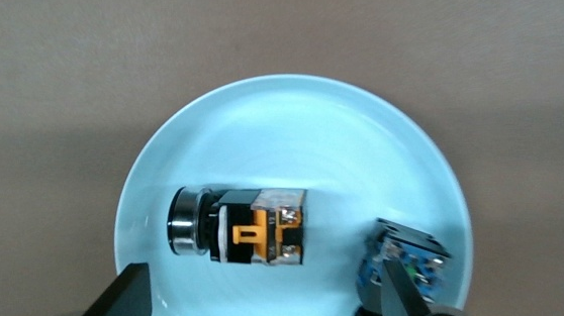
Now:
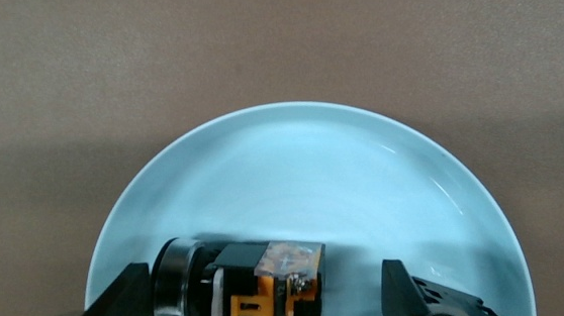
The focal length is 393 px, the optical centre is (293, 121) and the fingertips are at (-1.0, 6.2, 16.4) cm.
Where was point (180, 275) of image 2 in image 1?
[192, 212]
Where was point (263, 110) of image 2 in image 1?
[257, 81]
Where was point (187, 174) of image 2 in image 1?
[195, 134]
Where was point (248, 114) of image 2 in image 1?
[244, 84]
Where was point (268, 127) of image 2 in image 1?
[262, 95]
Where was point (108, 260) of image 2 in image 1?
[131, 205]
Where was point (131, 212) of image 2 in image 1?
[150, 165]
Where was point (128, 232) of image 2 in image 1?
[147, 183]
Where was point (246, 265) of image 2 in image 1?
[244, 203]
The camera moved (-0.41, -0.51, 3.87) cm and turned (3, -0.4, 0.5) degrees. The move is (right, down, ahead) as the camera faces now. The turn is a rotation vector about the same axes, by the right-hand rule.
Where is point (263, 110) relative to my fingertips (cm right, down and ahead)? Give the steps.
In image 1: (257, 81)
Lens distortion: small
Corrected for the turn = (257, 81) rotated by (-3, 0.4, -0.5) degrees = (260, 102)
Parallax in y = 102 - 110 = -8 px, too small to triangulate
Depth by eye ≈ 16.1 cm
Right of the camera = (x - centre x) · depth / focal length = (263 - 293) · 16.1 / 393 = -1.2 cm
Down from the camera = (y - centre y) · depth / focal length = (110 - 121) · 16.1 / 393 = -0.5 cm
Offset = (right, down, depth) - fingertips = (-1.2, -0.5, 16.1) - (-1.0, 6.2, 16.4) = (-0.2, -6.7, -0.3) cm
Would the fingertips close on that exact spot? no
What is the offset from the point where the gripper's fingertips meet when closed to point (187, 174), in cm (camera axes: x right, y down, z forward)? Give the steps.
In image 1: (195, 134)
Lens distortion: small
Corrected for the turn = (195, 134) rotated by (-3, 0.4, -0.5) degrees = (198, 155)
Parallax in y = 155 - 174 = -19 px
Pixels from centre = 155 - 121 = 34 px
Depth = (focal length · move down - pixels from centre · move ahead) / parallax = (393 · (-0.51) - 34 · 3.87) / (-19) = (-200.43 - 131.58) / (-19) = -332.01 / (-19) = 17.5 cm
Right of the camera = (x - centre x) · depth / focal length = (187 - 293) · 17.5 / 393 = -4.7 cm
Down from the camera = (y - centre y) · depth / focal length = (174 - 121) · 17.5 / 393 = 2.4 cm
Offset = (right, down, depth) - fingertips = (-4.7, 2.4, 17.5) - (-1.0, 6.2, 16.4) = (-3.7, -3.8, 1.1) cm
Would the fingertips close on that exact spot? no
